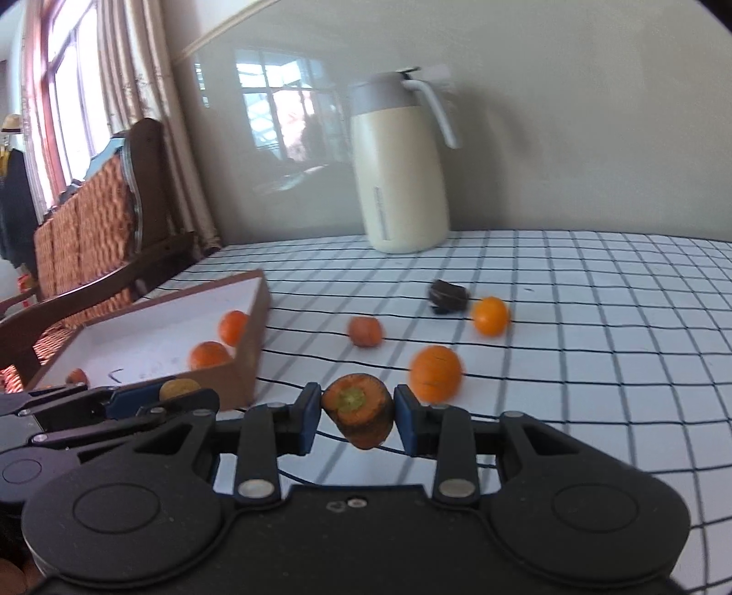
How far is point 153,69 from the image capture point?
61.0 centimetres

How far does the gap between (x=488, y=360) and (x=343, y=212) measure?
49.4 cm

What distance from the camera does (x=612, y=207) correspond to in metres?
0.432

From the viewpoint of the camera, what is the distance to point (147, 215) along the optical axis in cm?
70.4

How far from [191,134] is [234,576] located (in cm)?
96.4

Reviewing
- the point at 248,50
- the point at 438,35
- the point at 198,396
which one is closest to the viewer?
the point at 198,396

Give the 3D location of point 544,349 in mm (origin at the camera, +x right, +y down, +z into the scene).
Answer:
(155, 32, 251)

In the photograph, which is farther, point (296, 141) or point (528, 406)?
point (296, 141)

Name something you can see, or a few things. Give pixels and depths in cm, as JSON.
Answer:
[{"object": "carrot stub", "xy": [359, 410], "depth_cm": 12.3}, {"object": "wooden chair", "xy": [92, 238], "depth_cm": 80.6}, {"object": "dark fruit", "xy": [449, 297], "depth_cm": 31.7}]

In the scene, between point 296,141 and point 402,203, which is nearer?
point 402,203

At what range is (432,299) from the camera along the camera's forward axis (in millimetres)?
333

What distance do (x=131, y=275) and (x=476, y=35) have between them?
0.822 m

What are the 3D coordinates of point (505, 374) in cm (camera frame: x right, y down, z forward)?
(11.3, 4.8, 24.0)

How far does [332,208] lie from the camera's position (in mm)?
679

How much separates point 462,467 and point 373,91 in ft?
1.577

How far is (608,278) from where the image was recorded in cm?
32.1

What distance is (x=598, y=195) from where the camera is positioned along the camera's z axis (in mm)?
437

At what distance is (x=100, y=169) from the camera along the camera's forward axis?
715 mm
